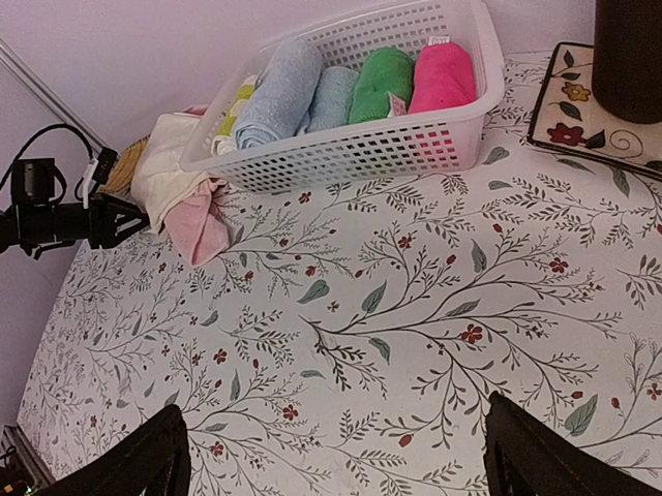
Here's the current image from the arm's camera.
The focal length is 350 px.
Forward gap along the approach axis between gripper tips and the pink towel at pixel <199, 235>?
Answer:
Roughly 344 millimetres
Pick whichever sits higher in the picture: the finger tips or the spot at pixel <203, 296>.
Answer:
The spot at pixel <203, 296>
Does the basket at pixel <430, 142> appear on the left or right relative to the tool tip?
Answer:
Right
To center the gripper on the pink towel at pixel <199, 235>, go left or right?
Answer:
Left
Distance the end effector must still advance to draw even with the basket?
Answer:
Roughly 224 millimetres
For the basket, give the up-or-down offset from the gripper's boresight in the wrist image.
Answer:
Up: 48 millimetres
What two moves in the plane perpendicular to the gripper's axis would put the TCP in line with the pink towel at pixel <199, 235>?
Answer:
Left: 176 millimetres / down: 87 millimetres
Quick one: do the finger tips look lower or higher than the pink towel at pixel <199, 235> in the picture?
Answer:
Lower
